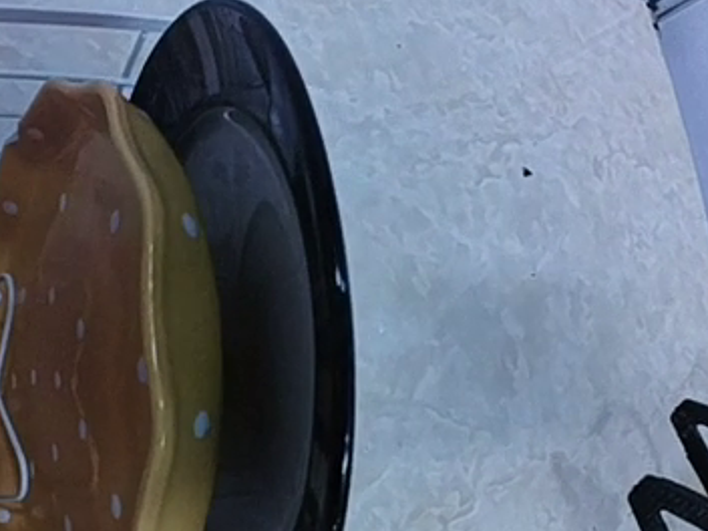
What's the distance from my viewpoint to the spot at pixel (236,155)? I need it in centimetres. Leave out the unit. 18.0
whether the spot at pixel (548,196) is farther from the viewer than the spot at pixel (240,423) Yes
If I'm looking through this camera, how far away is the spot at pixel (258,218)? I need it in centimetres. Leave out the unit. 16.9
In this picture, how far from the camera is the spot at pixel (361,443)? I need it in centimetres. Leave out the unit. 38.9
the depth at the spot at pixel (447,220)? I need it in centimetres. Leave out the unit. 46.8
